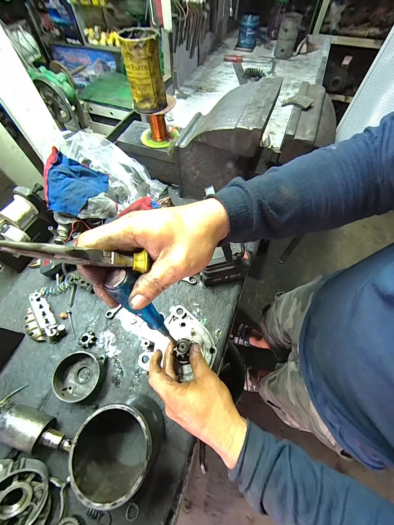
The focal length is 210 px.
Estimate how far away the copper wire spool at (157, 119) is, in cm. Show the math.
Endpoints: (170, 95), (155, 149)
True size ≈ 13.7 cm
Size in pixels = √((170 − 155)² + (149 − 95)²) = 56 px
Depth = focal length × true size / size in pixels = 210 × 13.7 / 56 = 51.4 cm
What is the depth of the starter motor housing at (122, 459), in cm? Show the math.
Endpoints: (144, 395), (83, 505)
True size ≈ 19.7 cm
Size in pixels = √((144 − 83)² + (505 − 395)²) = 126 px
Depth = focal length × true size / size in pixels = 210 × 19.7 / 126 = 32.8 cm
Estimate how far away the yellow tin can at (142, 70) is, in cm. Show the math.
Endpoints: (136, 27), (152, 113)
True size ≈ 17.9 cm
Size in pixels = √((152 − 136)² + (113 − 27)²) = 87 px
Depth = focal length × true size / size in pixels = 210 × 17.9 / 87 = 43.2 cm
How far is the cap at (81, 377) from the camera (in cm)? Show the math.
Endpoints: (51, 378), (103, 377)
True size ≈ 9.6 cm
Size in pixels = √((103 − 51)² + (378 − 377)²) = 52 px
Depth = focal length × true size / size in pixels = 210 × 9.6 / 52 = 38.8 cm
